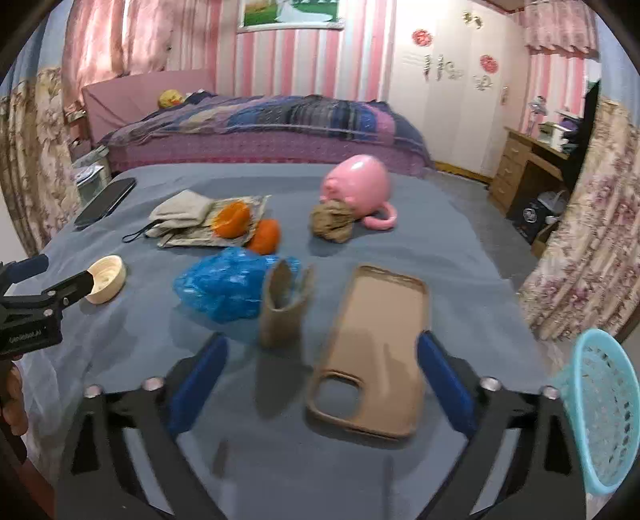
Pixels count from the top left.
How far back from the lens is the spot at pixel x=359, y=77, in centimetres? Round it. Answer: 229 centimetres or so.
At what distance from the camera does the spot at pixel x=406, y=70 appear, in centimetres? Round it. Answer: That's 172 centimetres.
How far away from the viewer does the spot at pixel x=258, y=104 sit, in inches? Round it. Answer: The spot at pixel x=258, y=104 sits about 51 inches away.
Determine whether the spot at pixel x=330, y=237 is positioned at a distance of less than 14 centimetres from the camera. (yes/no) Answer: No
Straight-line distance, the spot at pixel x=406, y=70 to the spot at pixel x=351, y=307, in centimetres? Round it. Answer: Best guess: 254 centimetres.
